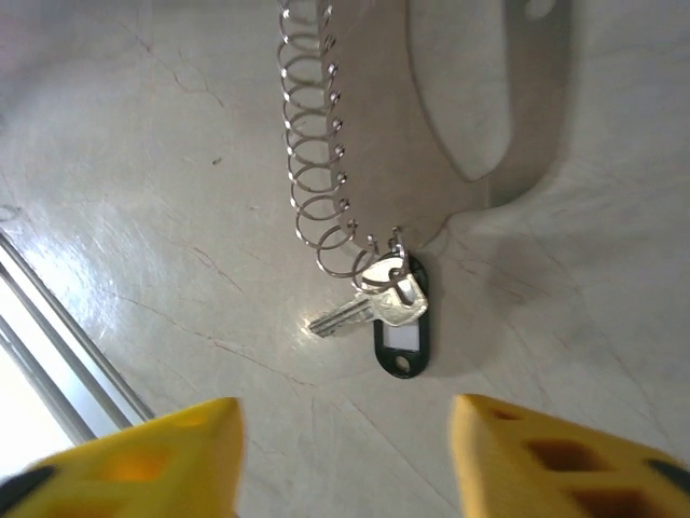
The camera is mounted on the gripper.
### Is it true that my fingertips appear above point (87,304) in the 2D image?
No.

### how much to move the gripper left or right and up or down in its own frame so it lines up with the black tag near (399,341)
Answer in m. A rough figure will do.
Right by 0.02 meters; down by 0.03 meters.

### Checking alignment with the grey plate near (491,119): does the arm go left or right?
Right.

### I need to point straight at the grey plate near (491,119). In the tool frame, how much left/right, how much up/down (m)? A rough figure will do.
Right by 0.05 meters; up by 0.05 meters.

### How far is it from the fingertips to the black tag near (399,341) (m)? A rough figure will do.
0.07 meters.

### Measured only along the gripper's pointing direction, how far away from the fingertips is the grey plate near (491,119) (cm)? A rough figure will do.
8 centimeters.

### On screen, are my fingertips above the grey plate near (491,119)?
No.

